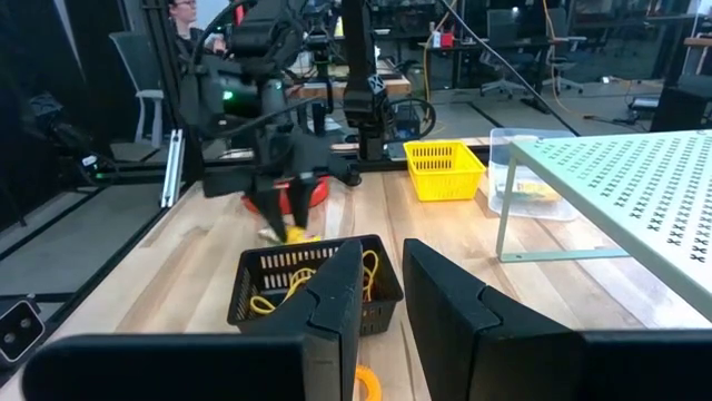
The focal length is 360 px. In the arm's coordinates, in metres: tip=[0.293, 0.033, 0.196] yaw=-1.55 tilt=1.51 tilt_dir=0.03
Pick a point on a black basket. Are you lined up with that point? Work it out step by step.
Black basket: pixel (268, 263)
Spot straight below the gripper: below the picture
Error right in the picture: about -0.122 m
Error up in the picture: about 0.247 m
Picture right, in the arm's axes = (cos(yaw), sin(yaw)) = (cos(-1.55), sin(-1.55)) = (0.021, -1.000)
Picture up, in the arm's axes = (-sin(yaw), cos(yaw)) = (1.000, 0.021)
Move = error right * picture right + error up * picture up = -0.122 * (0.021, -1.000) + 0.247 * (1.000, 0.021) = (0.244, 0.127) m
New position = tip + move = (0.293, 0.033) + (0.244, 0.127) = (0.537, 0.160) m
Distance to move = sqrt(0.244^2 + 0.127^2) = 0.275 m
Lined up (within 0.02 m)? 0.275 >= 0.02, so no
